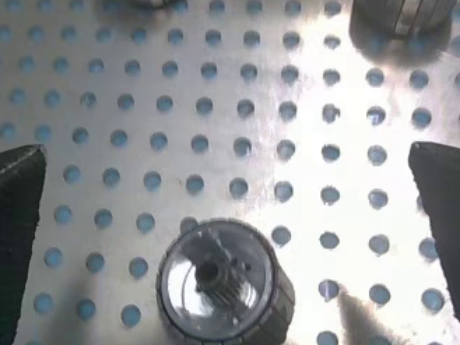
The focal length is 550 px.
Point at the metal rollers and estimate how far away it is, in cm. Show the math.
Location: (224, 291)
Opposite edges: (170, 329), (276, 259)
Apparent size = sqrt((276 - 170)^2 + (329 - 259)^2) = 127 px
Physical size ≈ 3.7 cm
Depth = focal length * physical size / apparent size = 550 * 3.7 / 127 = 16.0 cm
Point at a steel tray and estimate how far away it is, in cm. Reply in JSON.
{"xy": [141, 196], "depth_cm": 18.3}
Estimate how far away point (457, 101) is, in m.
0.18
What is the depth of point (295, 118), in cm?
18.5
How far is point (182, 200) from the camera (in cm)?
18.0
